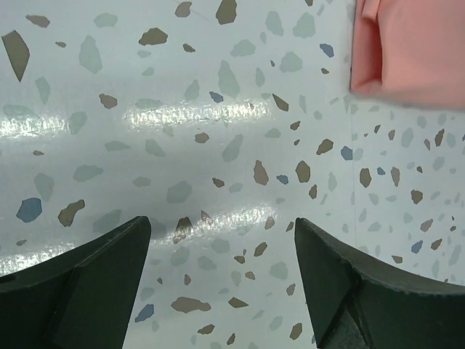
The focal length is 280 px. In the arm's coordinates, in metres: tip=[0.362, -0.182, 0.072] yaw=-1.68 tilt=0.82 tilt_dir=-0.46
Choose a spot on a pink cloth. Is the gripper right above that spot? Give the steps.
Pink cloth: pixel (409, 52)
Spot straight below the gripper: (194, 203)
Gap right in the image ≈ 0.168 m
Gap up in the image ≈ 0.119 m
Image right, in the arm's axes = (cos(yaw), sin(yaw)) = (cos(-1.68), sin(-1.68)) = (-0.109, -0.994)
Image up, in the arm's axes = (-sin(yaw), cos(yaw)) = (0.994, -0.109)
Move = gap right · image right + gap up · image up = 0.168 · (-0.109, -0.994) + 0.119 · (0.994, -0.109) = (0.100, -0.180) m
New position = tip + move = (0.362, -0.182) + (0.100, -0.180) = (0.462, -0.362) m
Length of the move = √(0.100² + (-0.180)²) = 0.206 m
Lined up (within 0.02 m)? 0.206 ≥ 0.02, so no
